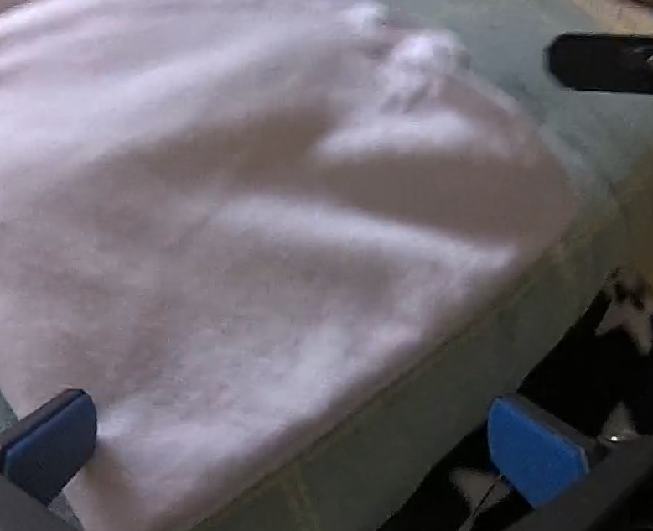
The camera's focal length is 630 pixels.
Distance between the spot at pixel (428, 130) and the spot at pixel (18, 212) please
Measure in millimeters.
About 154 millimeters
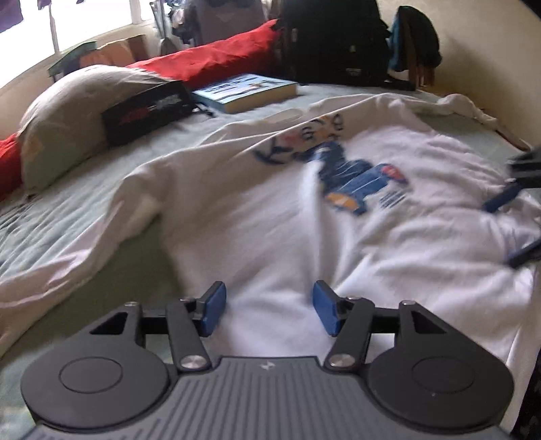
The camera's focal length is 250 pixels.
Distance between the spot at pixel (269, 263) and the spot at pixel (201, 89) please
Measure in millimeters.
About 638 millimeters
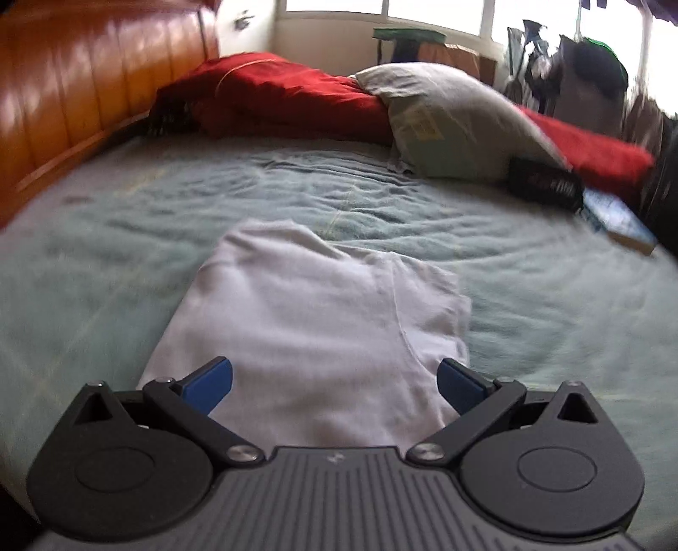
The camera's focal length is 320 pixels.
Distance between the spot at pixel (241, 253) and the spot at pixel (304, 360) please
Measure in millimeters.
About 119 millimeters
